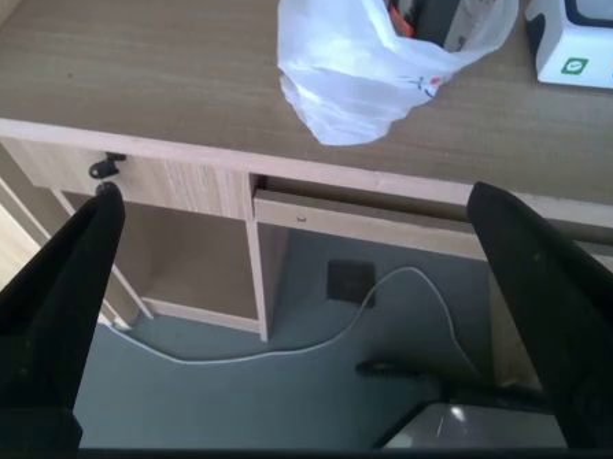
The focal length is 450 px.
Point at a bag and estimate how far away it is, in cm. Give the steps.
Position in the image: (364, 73)
Opposite edges: (279, 55), (483, 55)
Span in the image = 483 - 279 = 204 px
Actual span ~ 16.6 cm
Distance = focal length * actual span / span in the image = 450 * 16.6 / 204 = 36.6 cm
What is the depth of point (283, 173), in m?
0.42
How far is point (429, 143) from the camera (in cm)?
40.6
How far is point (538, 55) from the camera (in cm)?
43.1
